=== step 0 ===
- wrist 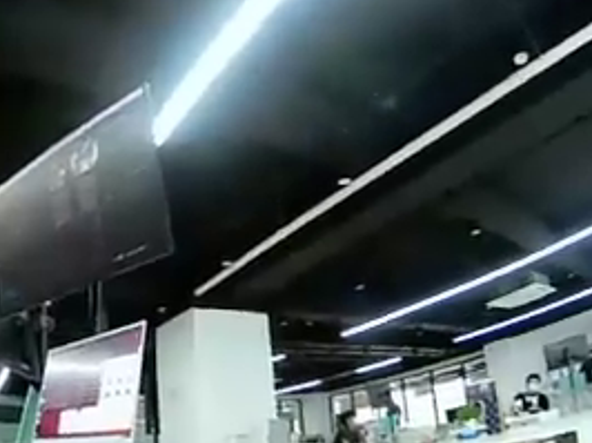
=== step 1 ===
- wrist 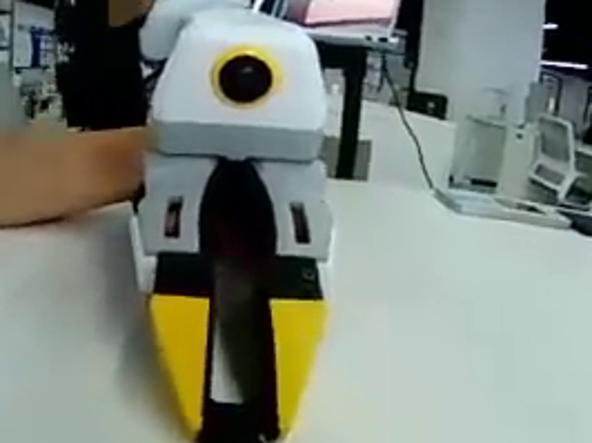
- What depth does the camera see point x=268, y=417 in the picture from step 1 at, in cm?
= 14
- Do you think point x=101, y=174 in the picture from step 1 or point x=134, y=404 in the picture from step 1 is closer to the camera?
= point x=134, y=404 in the picture from step 1
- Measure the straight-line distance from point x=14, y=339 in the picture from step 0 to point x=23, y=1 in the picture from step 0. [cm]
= 157
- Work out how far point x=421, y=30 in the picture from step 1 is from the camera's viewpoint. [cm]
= 477
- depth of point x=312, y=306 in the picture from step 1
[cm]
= 17
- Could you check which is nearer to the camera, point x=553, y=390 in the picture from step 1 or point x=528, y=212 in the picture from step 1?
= point x=553, y=390 in the picture from step 1
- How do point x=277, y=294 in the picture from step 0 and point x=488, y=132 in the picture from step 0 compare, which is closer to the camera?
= point x=488, y=132 in the picture from step 0
